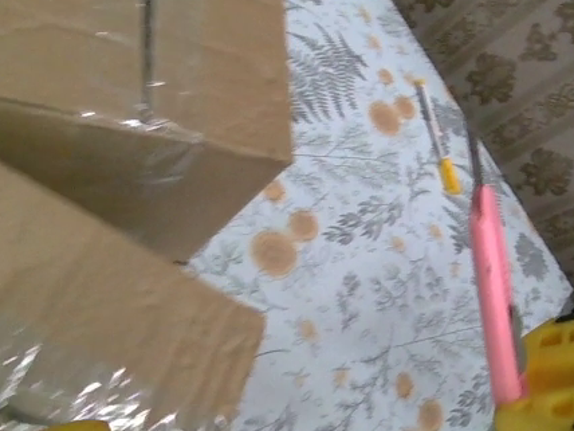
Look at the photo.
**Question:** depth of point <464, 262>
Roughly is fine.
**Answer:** 54 cm

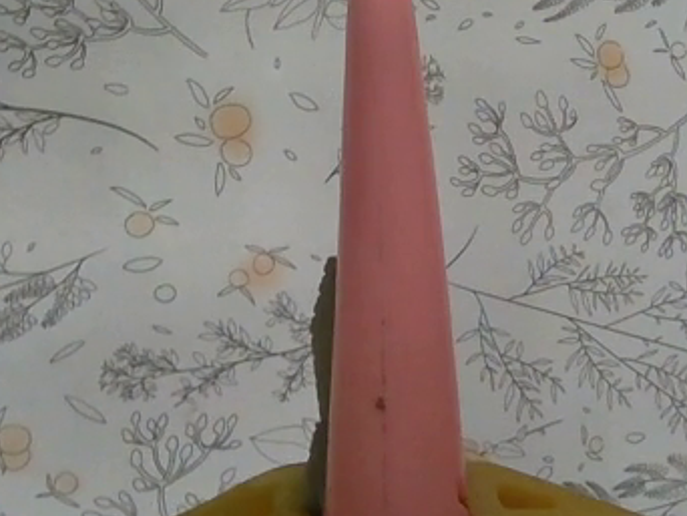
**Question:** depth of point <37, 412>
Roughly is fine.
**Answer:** 24 cm

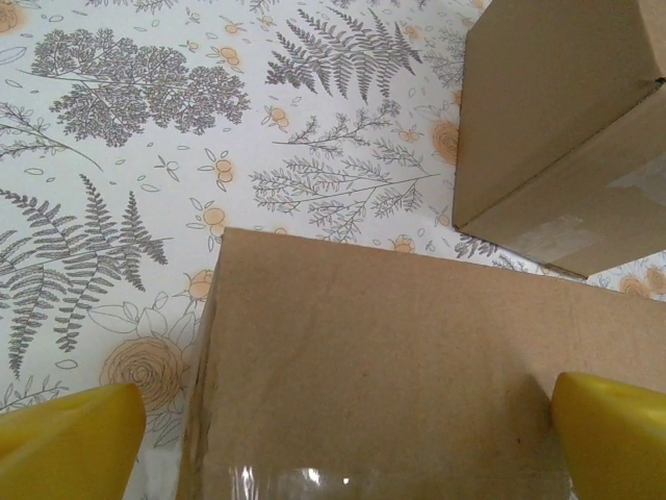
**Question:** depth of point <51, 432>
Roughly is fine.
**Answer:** 7 cm

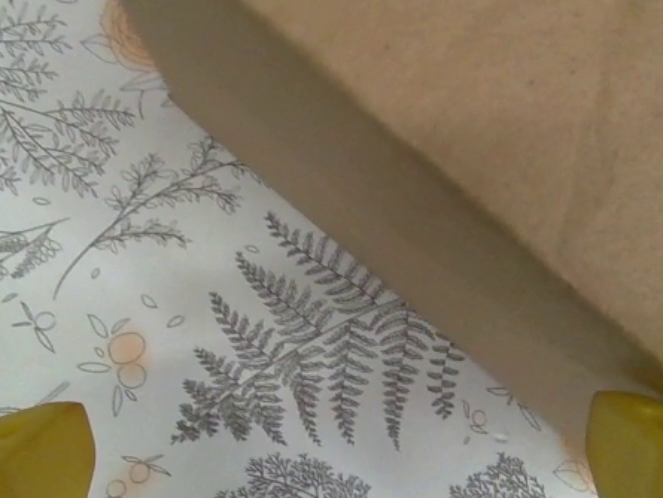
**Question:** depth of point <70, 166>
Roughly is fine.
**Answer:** 22 cm

